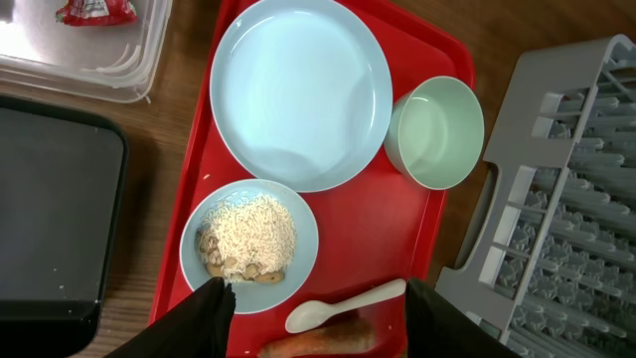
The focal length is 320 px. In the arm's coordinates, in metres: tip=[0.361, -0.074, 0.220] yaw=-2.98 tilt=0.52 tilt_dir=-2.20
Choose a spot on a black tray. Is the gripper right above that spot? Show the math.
Black tray: at (63, 144)
Going straight down, the gripper lands at: (230, 196)
Gap right in the image ≈ -0.125 m
Gap up in the image ≈ 0.045 m
Image right, in the arm's axes = (cos(yaw), sin(yaw)) = (cos(-2.98), sin(-2.98)) = (-0.987, -0.161)
Image up, in the arm's axes = (-sin(yaw), cos(yaw)) = (0.161, -0.987)
Move = gap right · image right + gap up · image up = -0.125 · (-0.987, -0.161) + 0.045 · (0.161, -0.987) = (0.131, -0.024) m
New position = tip + move = (0.361, -0.074) + (0.131, -0.024) = (0.492, -0.098) m
Length of the move = √(0.131² + (-0.024)²) = 0.133 m
Lined up (within 0.02 m)? 0.133 ≥ 0.02, so no
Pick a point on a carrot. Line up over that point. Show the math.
Carrot: at (345, 338)
Going straight down, the gripper lands at: (230, 196)
Gap right in the image ≈ 0.121 m
Gap up in the image ≈ -0.166 m
Image right, in the arm's axes = (cos(yaw), sin(yaw)) = (cos(-2.98), sin(-2.98)) = (-0.987, -0.161)
Image up, in the arm's axes = (-sin(yaw), cos(yaw)) = (0.161, -0.987)
Move = gap right · image right + gap up · image up = 0.121 · (-0.987, -0.161) + (-0.166) · (0.161, -0.987) = (-0.146, 0.144) m
New position = tip + move = (0.361, -0.074) + (-0.146, 0.144) = (0.215, 0.070) m
Length of the move = √((-0.146)² + 0.144²) = 0.205 m
Lined up already (within 0.02 m)? 0.205 ≥ 0.02, so no
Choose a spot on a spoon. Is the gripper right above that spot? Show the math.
Spoon: at (310, 314)
Going straight down, the gripper lands at: (230, 196)
Gap right in the image ≈ 0.083 m
Gap up in the image ≈ -0.134 m
Image right, in the arm's axes = (cos(yaw), sin(yaw)) = (cos(-2.98), sin(-2.98)) = (-0.987, -0.161)
Image up, in the arm's axes = (-sin(yaw), cos(yaw)) = (0.161, -0.987)
Move = gap right · image right + gap up · image up = 0.083 · (-0.987, -0.161) + (-0.134) · (0.161, -0.987) = (-0.103, 0.119) m
New position = tip + move = (0.361, -0.074) + (-0.103, 0.119) = (0.258, 0.045) m
Length of the move = √((-0.103)² + 0.119²) = 0.157 m
Lined up (within 0.02 m)? 0.157 ≥ 0.02, so no
